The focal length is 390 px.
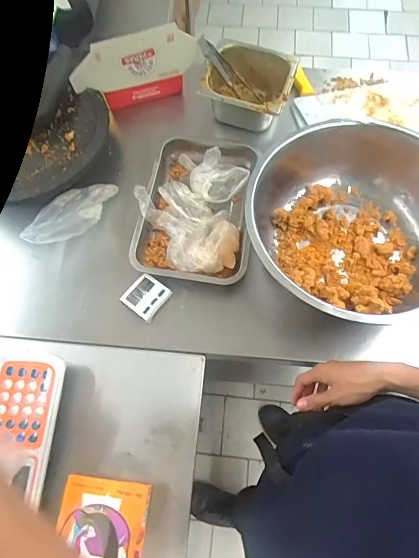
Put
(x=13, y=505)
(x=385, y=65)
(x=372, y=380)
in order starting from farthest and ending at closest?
(x=385, y=65) > (x=372, y=380) > (x=13, y=505)

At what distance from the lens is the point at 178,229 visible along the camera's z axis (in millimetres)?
722

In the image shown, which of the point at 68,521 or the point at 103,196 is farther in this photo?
the point at 103,196

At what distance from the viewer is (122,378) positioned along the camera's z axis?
658 mm

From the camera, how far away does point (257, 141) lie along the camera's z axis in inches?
33.93

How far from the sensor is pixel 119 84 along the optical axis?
0.808 metres

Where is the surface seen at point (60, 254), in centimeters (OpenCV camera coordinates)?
(-28.4, -4.7, 73.5)

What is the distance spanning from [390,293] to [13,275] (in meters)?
0.682

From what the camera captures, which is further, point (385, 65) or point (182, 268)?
point (385, 65)

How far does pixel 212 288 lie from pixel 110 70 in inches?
18.98

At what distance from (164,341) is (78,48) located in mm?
739

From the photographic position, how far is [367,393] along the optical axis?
0.514 meters

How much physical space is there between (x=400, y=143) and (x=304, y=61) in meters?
1.734

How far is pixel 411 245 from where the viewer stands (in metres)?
0.708

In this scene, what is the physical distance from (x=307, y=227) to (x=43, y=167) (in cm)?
52.8

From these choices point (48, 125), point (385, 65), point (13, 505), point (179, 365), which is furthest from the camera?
point (385, 65)

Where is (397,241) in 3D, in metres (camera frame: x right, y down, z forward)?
(0.352, -0.070, 0.721)

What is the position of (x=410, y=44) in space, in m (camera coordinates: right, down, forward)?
(1.125, -1.313, 2.158)

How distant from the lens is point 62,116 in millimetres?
812

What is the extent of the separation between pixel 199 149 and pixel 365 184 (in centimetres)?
33.8

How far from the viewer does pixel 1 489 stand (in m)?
0.341

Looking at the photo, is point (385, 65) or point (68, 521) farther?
point (385, 65)

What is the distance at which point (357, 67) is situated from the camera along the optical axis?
210.8cm
